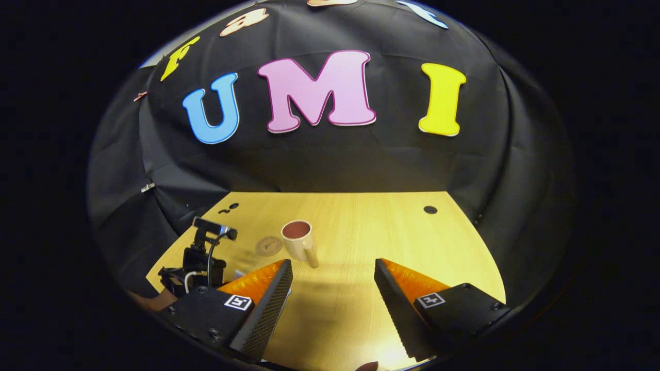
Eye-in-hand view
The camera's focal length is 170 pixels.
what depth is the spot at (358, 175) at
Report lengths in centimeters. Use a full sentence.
Along the camera's viewing axis, the spot at (358, 175) is 59.7 cm out.
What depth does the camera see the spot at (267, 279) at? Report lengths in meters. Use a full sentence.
Seen from the camera, the spot at (267, 279) lies at a depth of 0.101 m.
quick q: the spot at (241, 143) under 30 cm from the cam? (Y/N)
N
